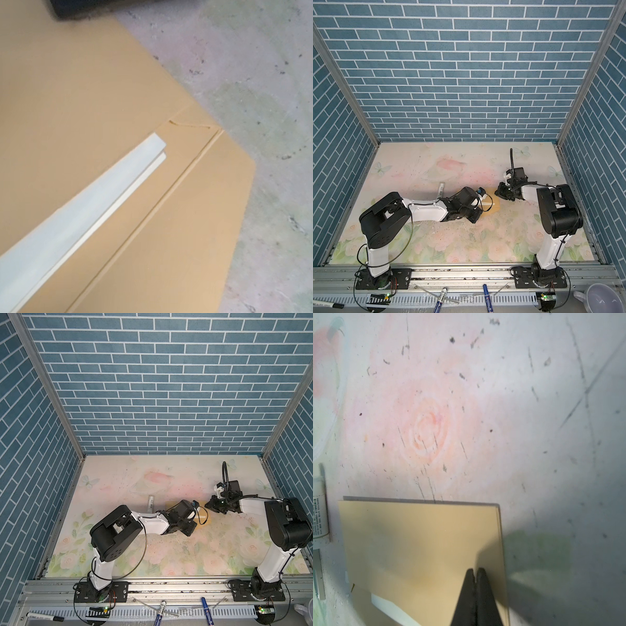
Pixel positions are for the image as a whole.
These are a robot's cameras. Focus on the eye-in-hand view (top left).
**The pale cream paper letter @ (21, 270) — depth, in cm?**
About 8.8 centimeters.

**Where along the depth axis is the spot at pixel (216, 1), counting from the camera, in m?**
Maybe 0.156 meters.

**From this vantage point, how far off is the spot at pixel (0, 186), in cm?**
Its depth is about 9.5 centimeters.

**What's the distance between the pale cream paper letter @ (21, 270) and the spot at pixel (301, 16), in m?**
Close to 0.159 meters.

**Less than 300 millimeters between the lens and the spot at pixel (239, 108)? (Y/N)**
Y

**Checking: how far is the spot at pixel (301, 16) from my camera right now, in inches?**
Roughly 6.7 inches.

